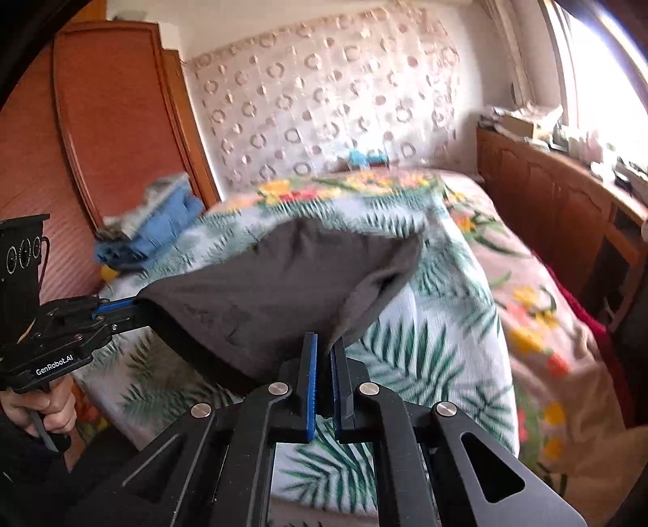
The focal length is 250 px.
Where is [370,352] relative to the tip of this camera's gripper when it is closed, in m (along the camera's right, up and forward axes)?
(0.041, -0.019, 0.065)

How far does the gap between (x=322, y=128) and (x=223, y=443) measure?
2.205 metres

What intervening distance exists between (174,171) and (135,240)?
0.996 meters

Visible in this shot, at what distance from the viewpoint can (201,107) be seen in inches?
70.33

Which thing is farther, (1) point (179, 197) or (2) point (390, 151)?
(2) point (390, 151)

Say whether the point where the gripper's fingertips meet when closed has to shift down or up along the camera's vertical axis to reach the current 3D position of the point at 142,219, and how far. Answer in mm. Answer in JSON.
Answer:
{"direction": "up", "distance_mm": 158}

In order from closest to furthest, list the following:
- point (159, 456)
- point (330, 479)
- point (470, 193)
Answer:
1. point (159, 456)
2. point (330, 479)
3. point (470, 193)

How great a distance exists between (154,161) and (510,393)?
4.767ft

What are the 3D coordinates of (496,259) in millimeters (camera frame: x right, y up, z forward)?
(519, 67, 610)

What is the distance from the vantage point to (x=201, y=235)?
0.475 metres

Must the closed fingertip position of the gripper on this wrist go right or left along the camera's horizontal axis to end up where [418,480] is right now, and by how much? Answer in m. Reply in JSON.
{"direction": "right", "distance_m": 0.021}

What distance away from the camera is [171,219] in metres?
0.471

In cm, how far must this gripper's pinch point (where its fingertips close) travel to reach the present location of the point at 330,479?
9.8

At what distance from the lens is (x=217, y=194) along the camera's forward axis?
7.553 feet

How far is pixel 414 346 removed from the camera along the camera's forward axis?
7.52 inches

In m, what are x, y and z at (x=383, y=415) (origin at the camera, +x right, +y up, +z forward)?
(0.019, -0.038, 0.064)

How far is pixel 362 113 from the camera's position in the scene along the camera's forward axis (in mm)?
1698

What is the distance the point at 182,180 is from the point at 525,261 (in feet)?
3.106

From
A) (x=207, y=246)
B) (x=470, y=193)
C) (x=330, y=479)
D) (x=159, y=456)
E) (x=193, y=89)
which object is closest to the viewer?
(x=159, y=456)

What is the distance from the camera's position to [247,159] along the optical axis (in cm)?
208.1

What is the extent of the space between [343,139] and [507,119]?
4.375 ft

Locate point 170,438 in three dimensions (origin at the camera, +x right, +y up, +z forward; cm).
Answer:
(-4.2, -4.4, 5.3)

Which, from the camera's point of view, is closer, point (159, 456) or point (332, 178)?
point (159, 456)

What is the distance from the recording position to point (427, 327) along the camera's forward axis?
0.201m

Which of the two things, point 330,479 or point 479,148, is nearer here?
point 330,479

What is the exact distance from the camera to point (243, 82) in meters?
1.618

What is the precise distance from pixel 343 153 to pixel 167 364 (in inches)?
82.58
